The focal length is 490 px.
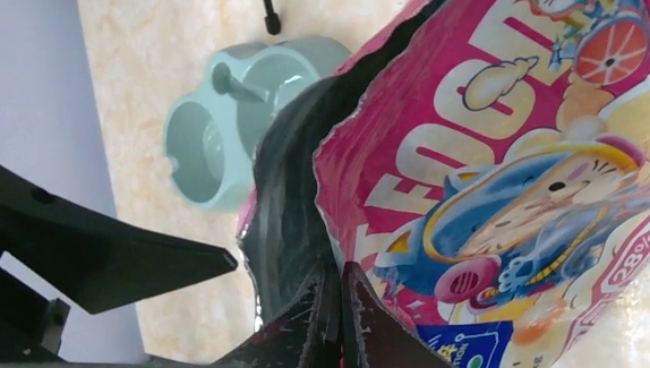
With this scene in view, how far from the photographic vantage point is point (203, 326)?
2.397 feet

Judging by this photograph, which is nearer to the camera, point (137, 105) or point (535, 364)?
point (535, 364)

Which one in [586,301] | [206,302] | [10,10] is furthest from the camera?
[10,10]

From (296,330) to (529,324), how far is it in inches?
9.08

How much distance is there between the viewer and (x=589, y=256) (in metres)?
0.261

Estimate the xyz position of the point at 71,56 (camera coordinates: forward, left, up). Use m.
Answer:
(0.889, 0.443, 0.224)

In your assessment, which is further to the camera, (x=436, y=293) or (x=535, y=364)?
(x=535, y=364)

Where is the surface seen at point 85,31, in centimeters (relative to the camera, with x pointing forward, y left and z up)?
(83.9, 39.5, 25.3)

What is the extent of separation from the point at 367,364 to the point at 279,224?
0.069m

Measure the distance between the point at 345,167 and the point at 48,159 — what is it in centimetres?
84.6

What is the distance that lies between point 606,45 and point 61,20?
0.954 metres

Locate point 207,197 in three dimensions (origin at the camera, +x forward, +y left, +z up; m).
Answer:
(0.615, 0.144, -0.017)

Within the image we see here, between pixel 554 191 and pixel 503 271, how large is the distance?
7.2cm

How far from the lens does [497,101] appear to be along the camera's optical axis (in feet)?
0.460

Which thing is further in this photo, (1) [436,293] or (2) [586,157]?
(1) [436,293]

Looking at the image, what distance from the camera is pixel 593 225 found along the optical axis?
237mm

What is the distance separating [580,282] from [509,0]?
210 millimetres

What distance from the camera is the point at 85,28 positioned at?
2.749 feet

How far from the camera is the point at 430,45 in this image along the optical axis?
12.3cm

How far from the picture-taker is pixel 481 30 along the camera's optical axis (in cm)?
12.6

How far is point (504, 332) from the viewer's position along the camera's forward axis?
268mm

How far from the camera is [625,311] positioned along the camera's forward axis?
0.351 m

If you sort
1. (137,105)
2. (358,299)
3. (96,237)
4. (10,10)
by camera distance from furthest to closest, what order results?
1. (10,10)
2. (137,105)
3. (96,237)
4. (358,299)
